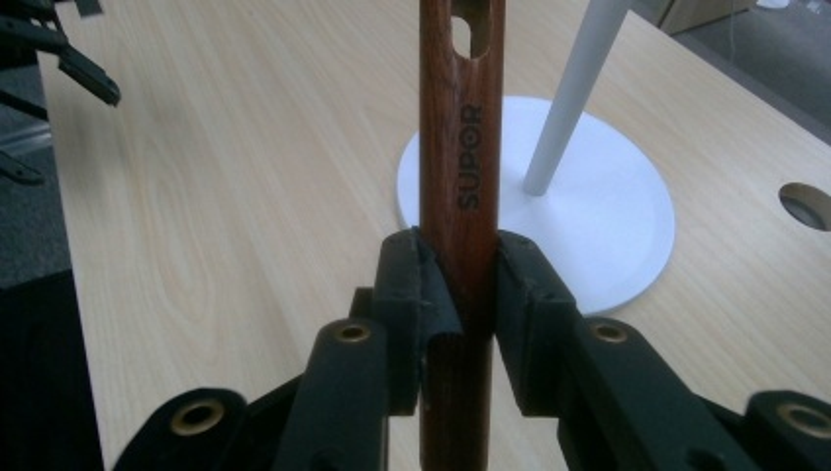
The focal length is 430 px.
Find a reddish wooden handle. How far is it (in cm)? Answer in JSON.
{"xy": [459, 79], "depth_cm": 8.4}
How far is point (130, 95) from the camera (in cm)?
37.2
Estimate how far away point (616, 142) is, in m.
0.357
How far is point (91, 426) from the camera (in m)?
0.323
